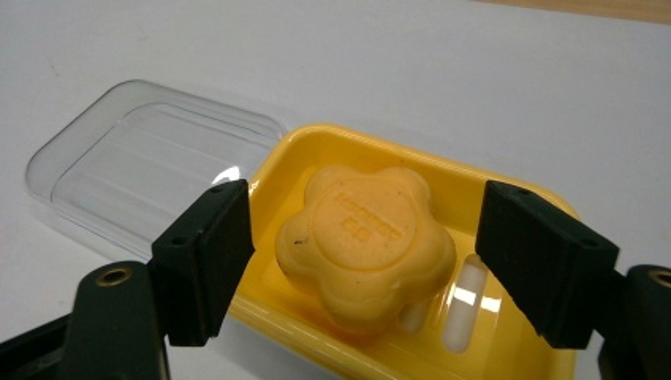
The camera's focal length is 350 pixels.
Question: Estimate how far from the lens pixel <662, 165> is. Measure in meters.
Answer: 0.179

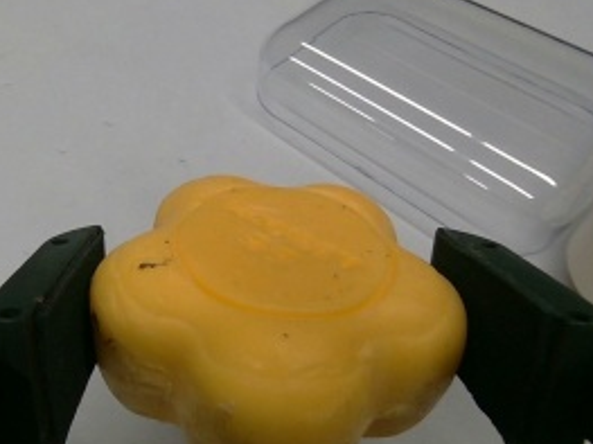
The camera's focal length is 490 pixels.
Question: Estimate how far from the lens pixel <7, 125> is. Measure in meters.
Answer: 0.185

